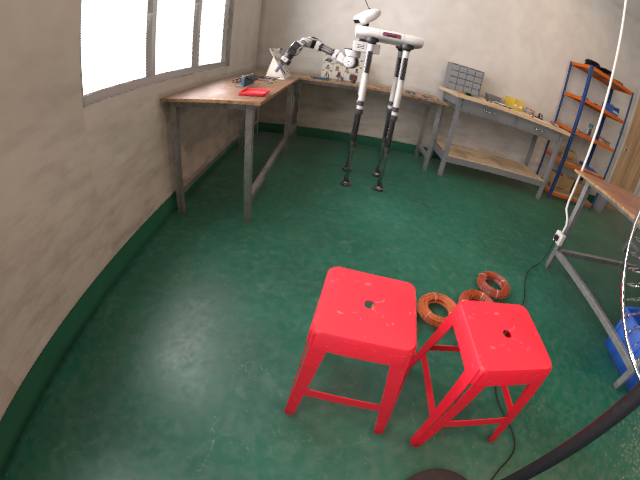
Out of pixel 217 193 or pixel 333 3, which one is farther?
pixel 333 3

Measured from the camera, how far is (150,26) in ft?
3.999

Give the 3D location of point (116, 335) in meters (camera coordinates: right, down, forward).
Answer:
(-0.862, 0.404, 1.106)

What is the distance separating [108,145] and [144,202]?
47.0 centimetres

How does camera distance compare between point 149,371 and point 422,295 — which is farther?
point 422,295

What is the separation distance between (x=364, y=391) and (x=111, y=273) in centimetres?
127.6

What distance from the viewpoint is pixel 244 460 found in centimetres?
81.4

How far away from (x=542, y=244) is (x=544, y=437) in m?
1.826

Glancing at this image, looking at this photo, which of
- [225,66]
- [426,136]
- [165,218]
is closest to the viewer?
[165,218]

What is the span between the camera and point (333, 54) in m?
2.165

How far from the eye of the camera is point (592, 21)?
224.8 centimetres

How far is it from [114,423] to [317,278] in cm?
114.3

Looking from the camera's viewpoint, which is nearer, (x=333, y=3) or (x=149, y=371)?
(x=149, y=371)

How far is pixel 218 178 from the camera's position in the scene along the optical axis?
7.934 feet

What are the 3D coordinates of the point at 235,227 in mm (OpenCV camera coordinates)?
(-514, -76, 1878)

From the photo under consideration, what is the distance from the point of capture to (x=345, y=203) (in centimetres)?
230.8

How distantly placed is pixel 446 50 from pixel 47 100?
11.778 ft

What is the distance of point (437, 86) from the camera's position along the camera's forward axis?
3.146 metres

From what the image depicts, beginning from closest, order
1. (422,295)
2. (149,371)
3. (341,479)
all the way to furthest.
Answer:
(341,479) < (149,371) < (422,295)

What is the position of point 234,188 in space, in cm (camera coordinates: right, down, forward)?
(-64.4, -38.8, 230.2)

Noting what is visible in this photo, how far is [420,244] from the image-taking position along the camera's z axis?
1.977 m

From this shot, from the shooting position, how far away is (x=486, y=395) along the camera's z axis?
1086 mm

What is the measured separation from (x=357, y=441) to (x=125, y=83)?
1.792m
